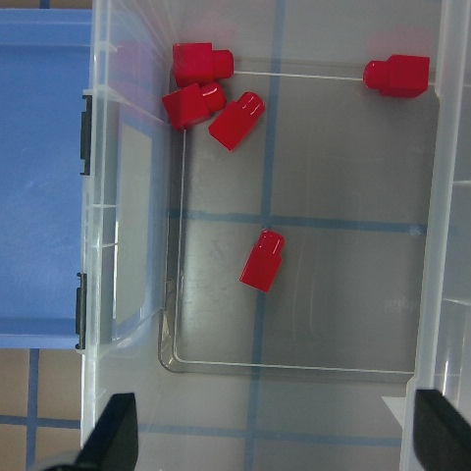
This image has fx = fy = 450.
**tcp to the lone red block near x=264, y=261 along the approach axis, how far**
Looks like 288 mm.

